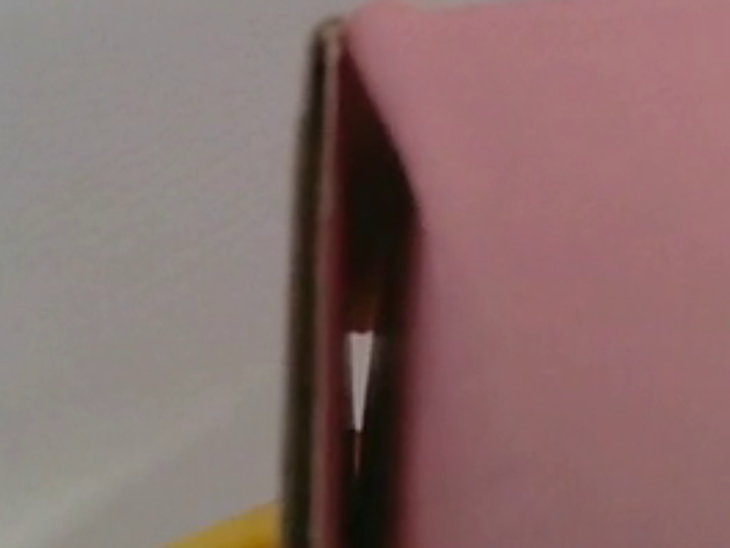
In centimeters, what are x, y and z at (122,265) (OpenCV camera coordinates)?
(-5.3, -0.2, 23.8)

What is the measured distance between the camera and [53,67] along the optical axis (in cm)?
24.7

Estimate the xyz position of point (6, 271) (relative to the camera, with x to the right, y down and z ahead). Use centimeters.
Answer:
(-7.7, -0.1, 23.5)

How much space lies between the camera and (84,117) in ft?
0.804

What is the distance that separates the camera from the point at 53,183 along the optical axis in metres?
0.241

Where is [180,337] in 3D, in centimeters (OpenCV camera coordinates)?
(-4.0, 1.3, 23.5)

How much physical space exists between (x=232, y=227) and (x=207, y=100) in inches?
1.23

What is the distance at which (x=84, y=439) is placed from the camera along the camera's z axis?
0.750 ft

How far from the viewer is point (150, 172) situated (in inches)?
9.57

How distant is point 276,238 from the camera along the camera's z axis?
0.794 ft

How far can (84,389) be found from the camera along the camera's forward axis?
0.758ft

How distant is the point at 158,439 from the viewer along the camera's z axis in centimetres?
23.0

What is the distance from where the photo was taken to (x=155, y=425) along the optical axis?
0.756ft

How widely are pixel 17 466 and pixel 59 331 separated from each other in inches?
1.12

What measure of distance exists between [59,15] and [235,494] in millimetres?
117

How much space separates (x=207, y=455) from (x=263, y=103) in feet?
0.262
